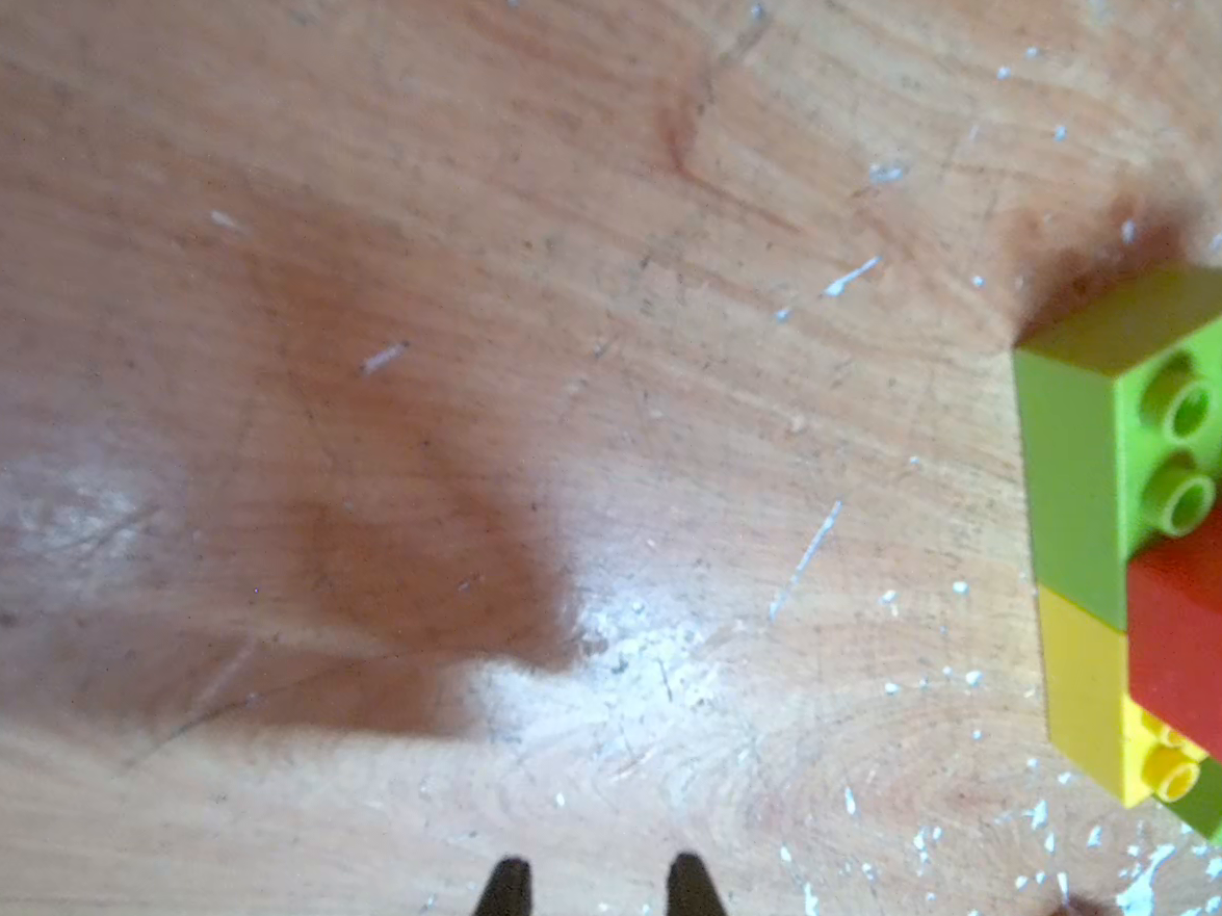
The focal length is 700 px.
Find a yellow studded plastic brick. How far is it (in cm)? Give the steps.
Pixel: (1117, 740)
Opposite edges: (1040, 617), (1165, 801)
Apparent size = √((1165 - 1040)² + (801 - 617)²) = 222 px
True size ≈ 4.7 cm
Distance = focal length × true size / apparent size = 700 × 4.7 / 222 = 14.8 cm
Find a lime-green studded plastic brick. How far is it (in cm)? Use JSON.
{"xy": [1151, 385], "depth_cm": 10.5}
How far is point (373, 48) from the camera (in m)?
0.075
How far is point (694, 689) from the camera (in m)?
0.123
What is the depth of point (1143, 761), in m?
0.144
